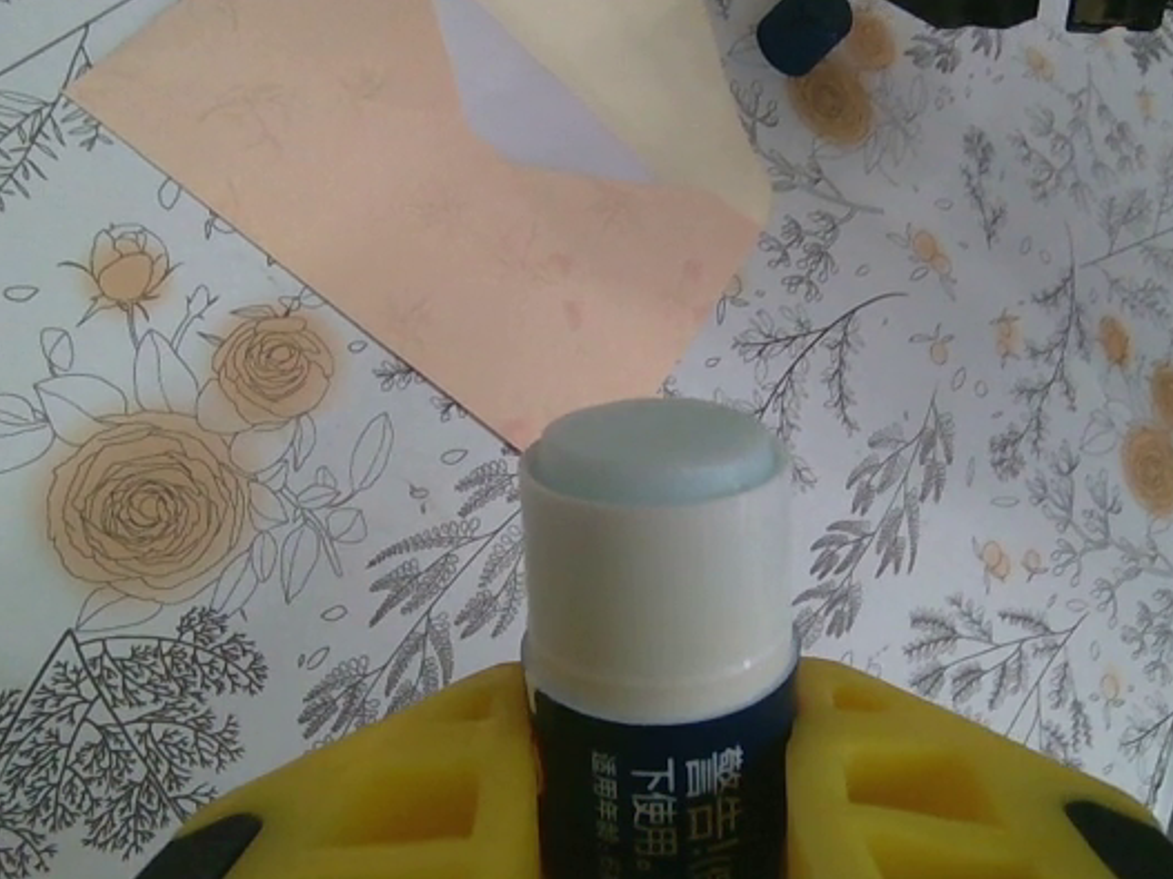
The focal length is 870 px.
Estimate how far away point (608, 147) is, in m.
0.268
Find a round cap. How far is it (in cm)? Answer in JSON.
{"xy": [653, 499], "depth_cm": 6.6}
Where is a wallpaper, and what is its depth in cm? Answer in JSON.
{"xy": [219, 532], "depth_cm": 19.4}
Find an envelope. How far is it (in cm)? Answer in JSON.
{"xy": [446, 94], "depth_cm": 24.6}
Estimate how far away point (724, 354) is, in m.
0.270
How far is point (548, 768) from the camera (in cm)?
7.6
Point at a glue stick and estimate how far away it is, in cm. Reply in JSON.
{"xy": [659, 644], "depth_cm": 6.7}
